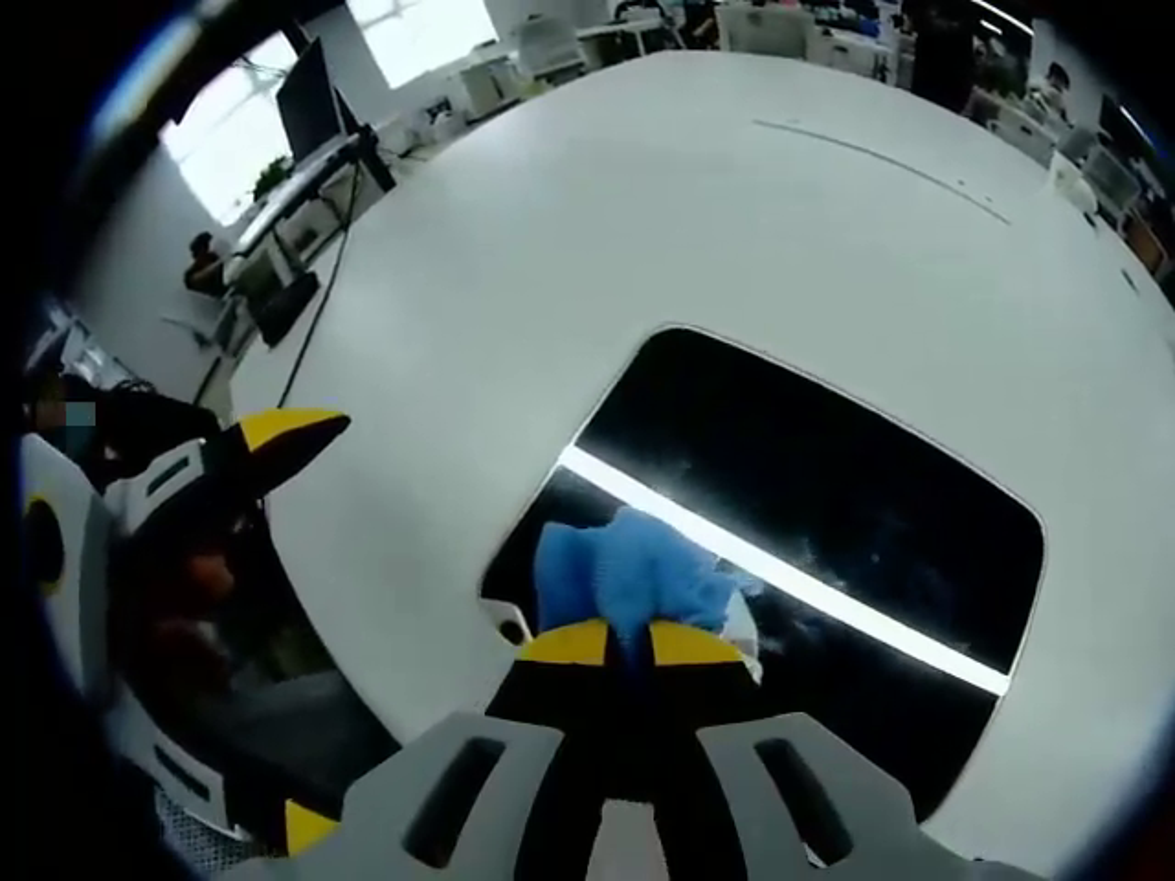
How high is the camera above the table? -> 15.1 centimeters
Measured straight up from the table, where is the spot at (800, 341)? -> 0.0 centimeters
